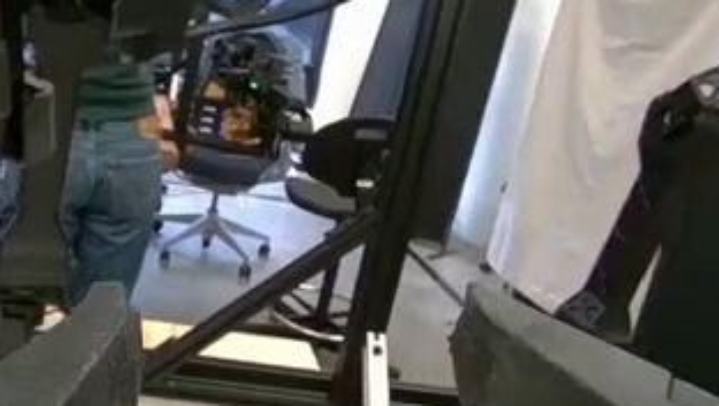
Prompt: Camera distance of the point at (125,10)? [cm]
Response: 27.2 centimetres

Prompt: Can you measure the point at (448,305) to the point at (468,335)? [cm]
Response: 384.5 centimetres

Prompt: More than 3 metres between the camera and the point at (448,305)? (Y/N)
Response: Y

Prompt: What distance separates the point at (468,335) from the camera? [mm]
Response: 103 millimetres

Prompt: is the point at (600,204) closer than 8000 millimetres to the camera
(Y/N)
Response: Y

